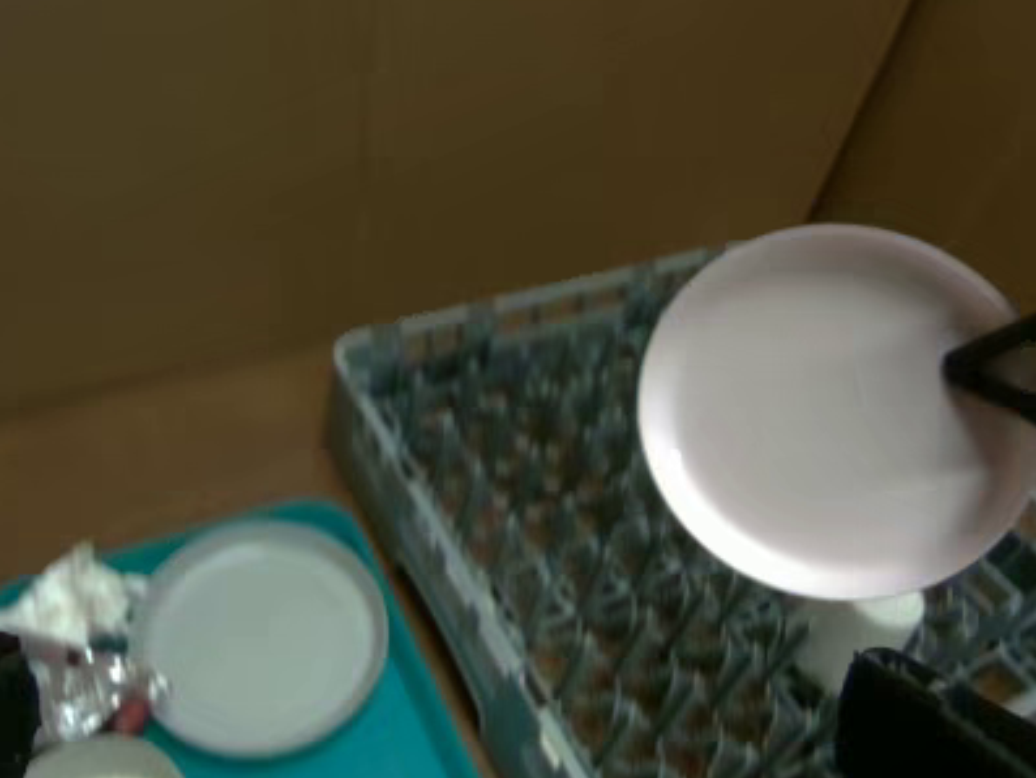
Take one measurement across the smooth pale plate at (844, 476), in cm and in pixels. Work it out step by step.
Physical size: about 18.5 cm
Edges: (794, 231), (878, 595)
Size in the image = sqrt((878 - 794)^2 + (595 - 231)^2) = 374 px
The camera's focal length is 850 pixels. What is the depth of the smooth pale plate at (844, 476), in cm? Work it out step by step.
Depth = focal length * physical size / size in the image = 850 * 18.5 / 374 = 42.0 cm
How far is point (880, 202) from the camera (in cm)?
106.8
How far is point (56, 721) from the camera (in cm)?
54.2
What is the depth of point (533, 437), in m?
0.800
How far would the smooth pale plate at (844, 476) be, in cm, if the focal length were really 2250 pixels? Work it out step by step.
Depth = focal length * physical size / size in the image = 2250 * 18.5 / 374 = 111.3 cm
